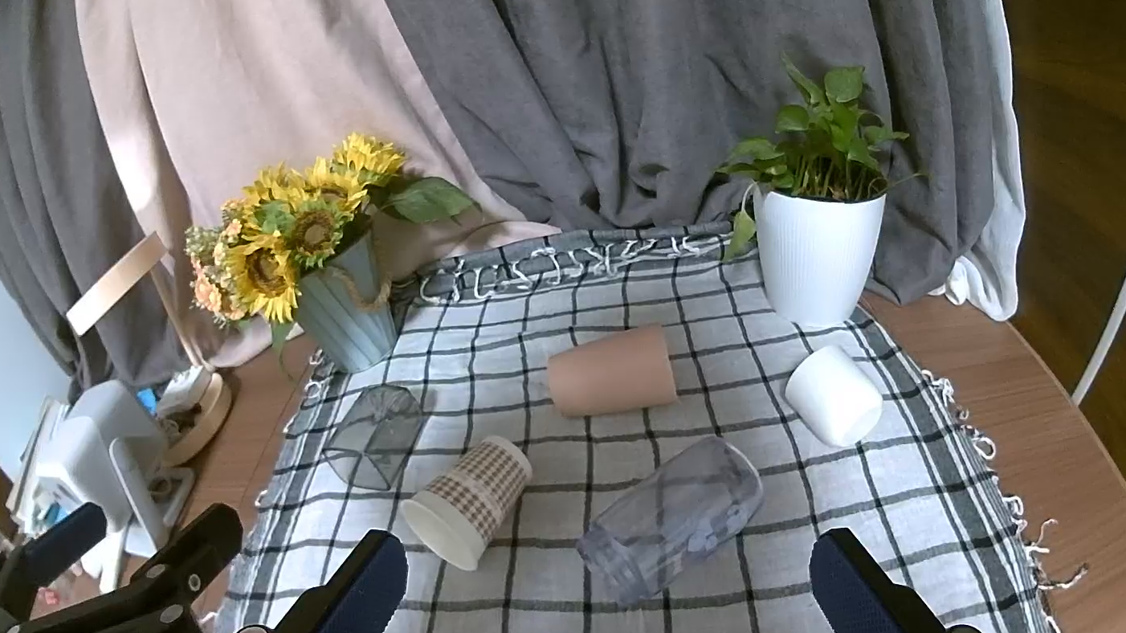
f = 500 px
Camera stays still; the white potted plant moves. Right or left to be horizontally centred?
left
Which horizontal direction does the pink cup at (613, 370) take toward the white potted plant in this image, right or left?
right
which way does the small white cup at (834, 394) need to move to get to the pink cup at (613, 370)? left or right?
left
